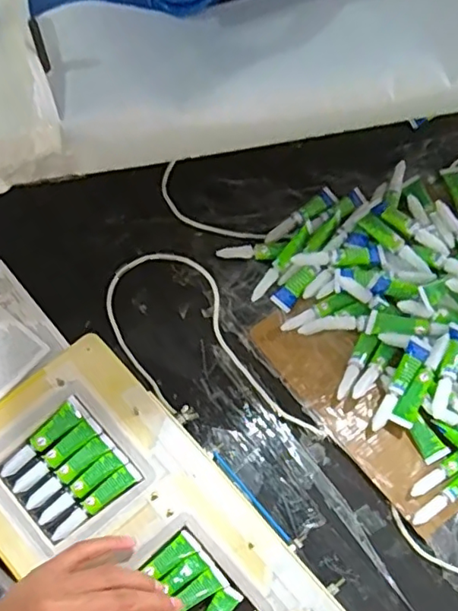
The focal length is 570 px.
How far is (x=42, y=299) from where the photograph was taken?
519mm

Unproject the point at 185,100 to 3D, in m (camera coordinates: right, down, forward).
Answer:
(-0.031, -0.124, 0.413)

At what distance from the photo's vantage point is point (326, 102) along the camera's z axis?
0.427m

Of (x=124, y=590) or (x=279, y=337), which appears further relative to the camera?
(x=279, y=337)

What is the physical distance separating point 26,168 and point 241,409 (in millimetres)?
245

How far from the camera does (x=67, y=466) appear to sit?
1.374 ft

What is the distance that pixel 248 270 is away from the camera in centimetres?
53.4

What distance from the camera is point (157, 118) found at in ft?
1.344

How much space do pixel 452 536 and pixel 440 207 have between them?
0.944ft

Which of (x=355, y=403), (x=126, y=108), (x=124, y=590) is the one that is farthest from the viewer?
(x=355, y=403)

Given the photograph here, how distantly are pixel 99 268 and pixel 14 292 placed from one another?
79 millimetres

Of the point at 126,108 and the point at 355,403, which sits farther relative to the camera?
the point at 355,403

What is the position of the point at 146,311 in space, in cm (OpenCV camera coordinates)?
(-7.7, 1.2, 51.9)

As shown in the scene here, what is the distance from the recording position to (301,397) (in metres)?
0.486

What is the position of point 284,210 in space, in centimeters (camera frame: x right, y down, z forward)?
(4.8, -7.7, 56.4)

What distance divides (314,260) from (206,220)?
0.107 m

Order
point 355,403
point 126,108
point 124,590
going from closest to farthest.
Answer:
point 124,590 < point 126,108 < point 355,403

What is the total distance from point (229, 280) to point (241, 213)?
6.9 cm

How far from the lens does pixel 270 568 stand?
0.393m

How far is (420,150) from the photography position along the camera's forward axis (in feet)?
1.962

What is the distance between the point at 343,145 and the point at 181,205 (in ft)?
0.556

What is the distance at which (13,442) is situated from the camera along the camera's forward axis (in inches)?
16.75

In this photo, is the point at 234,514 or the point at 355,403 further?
the point at 355,403
